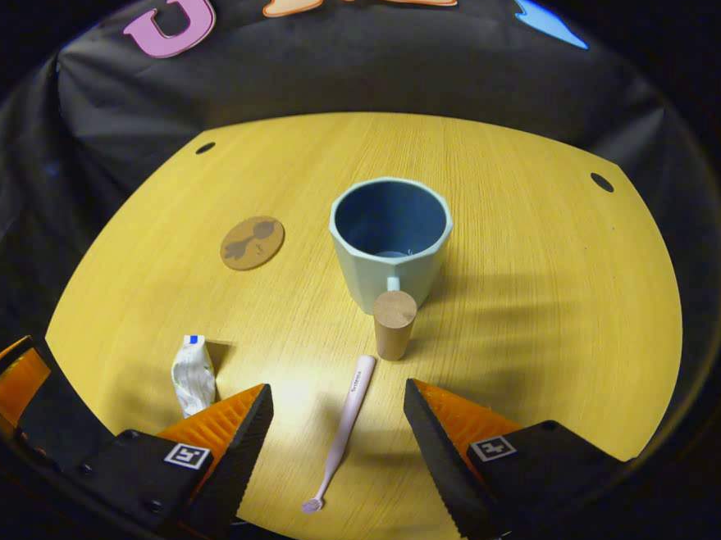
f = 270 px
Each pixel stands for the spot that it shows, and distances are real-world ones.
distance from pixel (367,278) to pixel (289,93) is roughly 0.565 m
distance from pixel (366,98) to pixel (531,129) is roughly 0.366 m
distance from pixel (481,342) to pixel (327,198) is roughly 0.253 m
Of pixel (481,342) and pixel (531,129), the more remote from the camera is pixel (531,129).
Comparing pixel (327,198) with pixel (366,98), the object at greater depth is pixel (366,98).
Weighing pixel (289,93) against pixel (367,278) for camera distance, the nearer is pixel (367,278).
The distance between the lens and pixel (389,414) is 0.175 m.
